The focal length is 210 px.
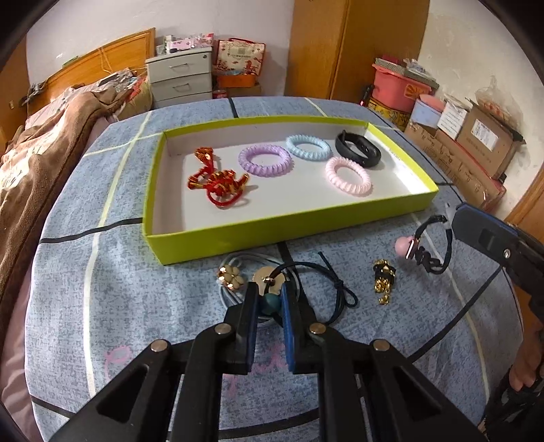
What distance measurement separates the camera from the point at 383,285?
0.132 meters

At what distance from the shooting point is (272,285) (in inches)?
4.92

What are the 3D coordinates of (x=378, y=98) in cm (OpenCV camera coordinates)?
(58.0, -71.8, 81.6)

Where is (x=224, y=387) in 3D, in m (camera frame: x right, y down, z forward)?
(-0.025, 0.086, 0.093)

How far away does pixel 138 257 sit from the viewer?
0.440ft

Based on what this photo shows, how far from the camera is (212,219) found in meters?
0.159

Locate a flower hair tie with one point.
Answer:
[231, 277]

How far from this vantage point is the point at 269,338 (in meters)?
0.112

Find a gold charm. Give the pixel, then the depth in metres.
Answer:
(384, 279), 0.132 metres

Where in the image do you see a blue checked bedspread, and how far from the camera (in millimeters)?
(102, 289), 114 millimeters

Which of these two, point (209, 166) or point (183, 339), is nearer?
point (183, 339)

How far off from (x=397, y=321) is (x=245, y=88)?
163.4 cm

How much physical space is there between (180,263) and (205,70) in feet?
4.200

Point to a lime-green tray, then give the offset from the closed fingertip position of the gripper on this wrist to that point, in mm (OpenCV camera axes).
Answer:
(218, 238), offset (-30, -32, -6)

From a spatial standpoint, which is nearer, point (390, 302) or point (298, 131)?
point (390, 302)

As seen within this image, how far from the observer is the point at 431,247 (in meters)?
0.164

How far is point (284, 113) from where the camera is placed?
0.299 meters

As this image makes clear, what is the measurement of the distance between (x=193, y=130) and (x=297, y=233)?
0.533 feet

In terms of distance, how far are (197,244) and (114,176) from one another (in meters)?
0.165

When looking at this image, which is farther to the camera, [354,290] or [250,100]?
[250,100]

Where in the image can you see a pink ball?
(405, 247)

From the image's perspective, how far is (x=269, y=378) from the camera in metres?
0.097

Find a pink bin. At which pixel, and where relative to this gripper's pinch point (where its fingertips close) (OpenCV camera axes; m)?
[398,88], offset (0.631, -0.743, 0.555)
